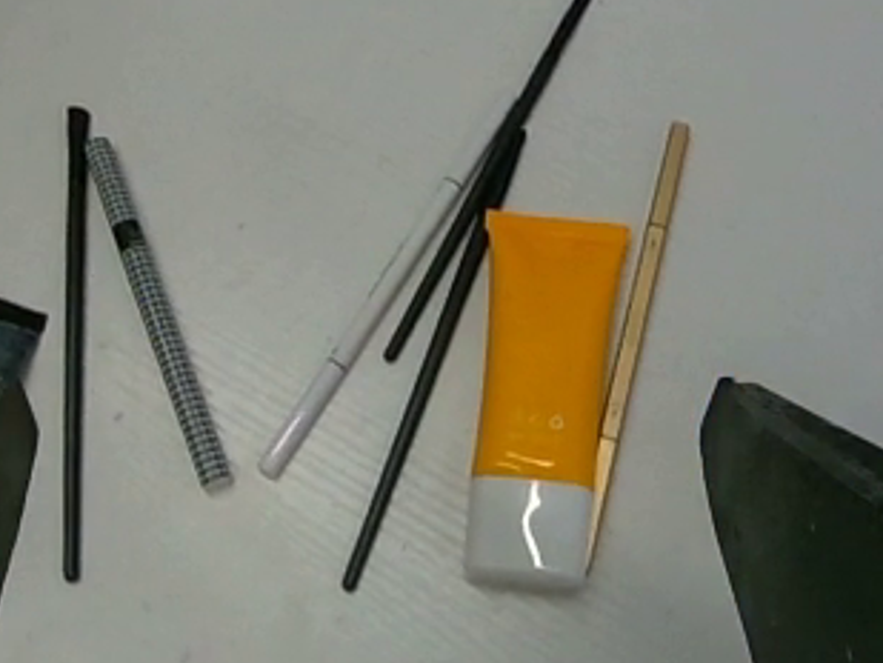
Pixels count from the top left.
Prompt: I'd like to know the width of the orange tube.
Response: 34 mm

